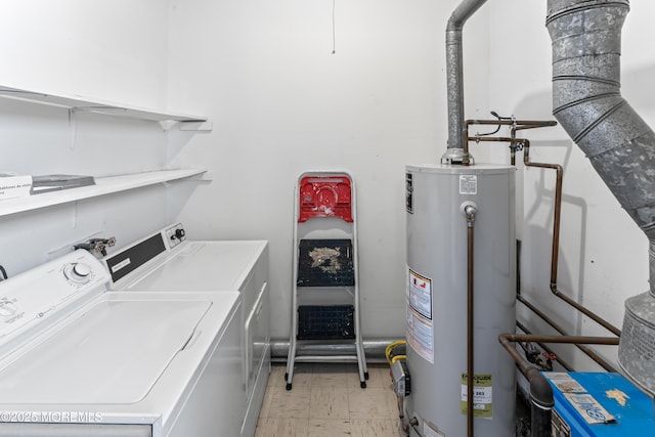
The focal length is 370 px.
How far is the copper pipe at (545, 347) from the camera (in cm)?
175.7
